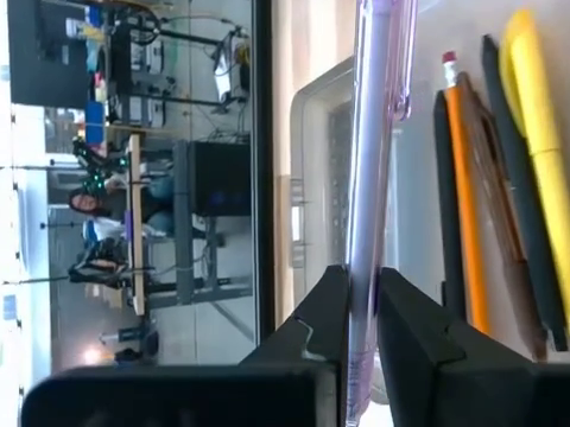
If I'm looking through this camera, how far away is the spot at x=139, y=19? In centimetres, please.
~299.1 centimetres
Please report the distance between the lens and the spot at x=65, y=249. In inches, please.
~150.8 inches
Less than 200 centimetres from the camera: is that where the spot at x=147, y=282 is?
no
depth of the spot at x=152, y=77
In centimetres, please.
~367.1 centimetres
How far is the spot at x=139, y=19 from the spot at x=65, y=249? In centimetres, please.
~220.3 centimetres
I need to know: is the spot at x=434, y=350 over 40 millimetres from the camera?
yes
